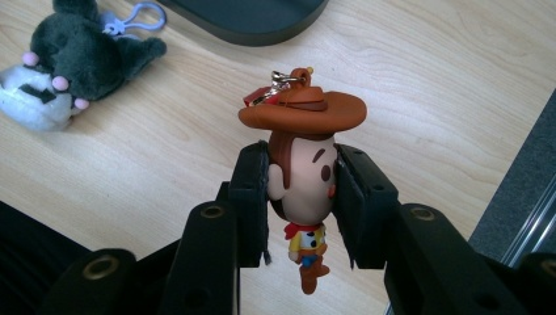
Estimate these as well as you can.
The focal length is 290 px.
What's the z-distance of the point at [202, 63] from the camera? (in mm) Approximately 263 mm.
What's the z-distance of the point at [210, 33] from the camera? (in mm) Approximately 261 mm.
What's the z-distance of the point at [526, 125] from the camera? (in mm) Approximately 269 mm.
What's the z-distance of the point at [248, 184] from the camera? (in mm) Approximately 77 mm.
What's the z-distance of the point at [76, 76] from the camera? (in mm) Approximately 219 mm.
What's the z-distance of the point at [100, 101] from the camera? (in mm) Approximately 262 mm.
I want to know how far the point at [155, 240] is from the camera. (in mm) About 263 mm from the camera.
